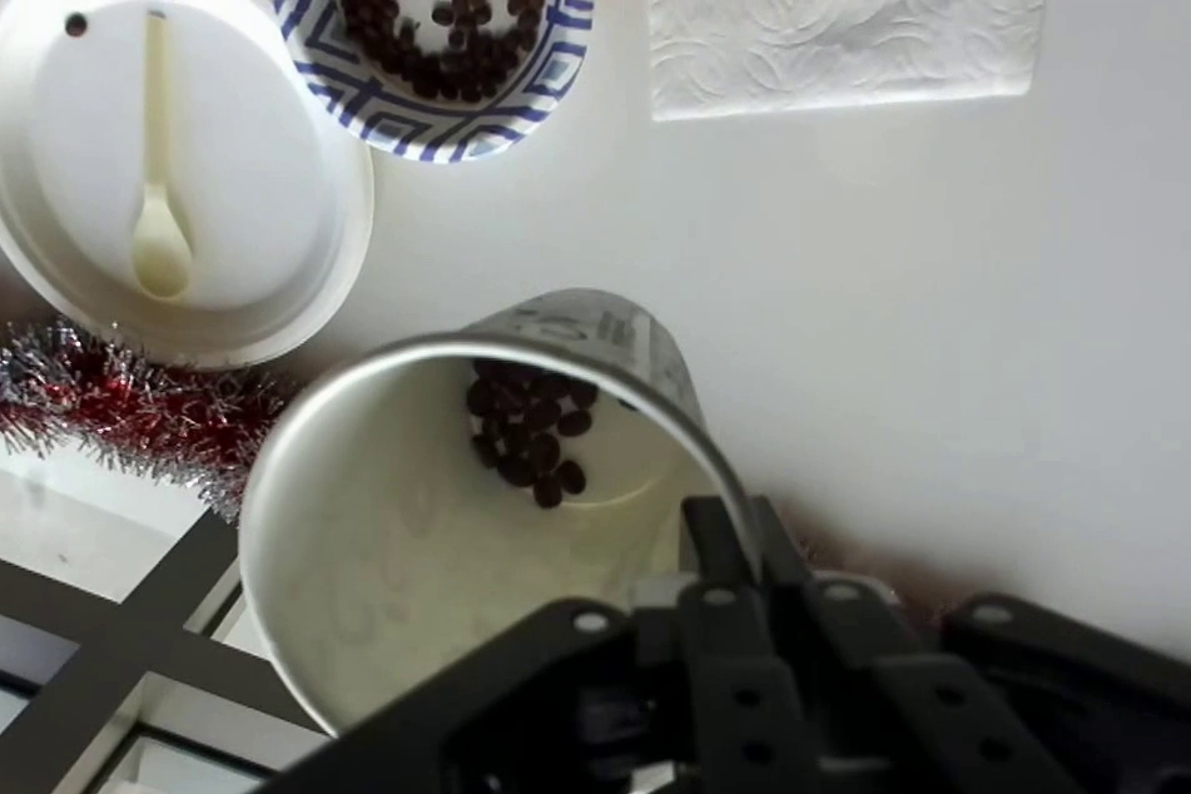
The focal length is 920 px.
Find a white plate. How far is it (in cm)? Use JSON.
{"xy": [267, 164], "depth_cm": 49.9}
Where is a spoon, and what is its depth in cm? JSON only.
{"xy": [162, 252], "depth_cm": 52.1}
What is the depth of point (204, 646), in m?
0.629
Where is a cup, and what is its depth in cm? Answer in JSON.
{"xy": [401, 552], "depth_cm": 20.5}
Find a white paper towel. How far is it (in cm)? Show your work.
Location: (745, 54)
Endpoints: (651, 59), (1035, 59)
Size in the image = 1035 - 651 = 384 px
Real size: about 18.2 cm
Depth = focal length * real size / size in the image = 920 * 18.2 / 384 = 43.6 cm
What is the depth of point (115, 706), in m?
0.579
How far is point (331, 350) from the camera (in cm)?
54.7
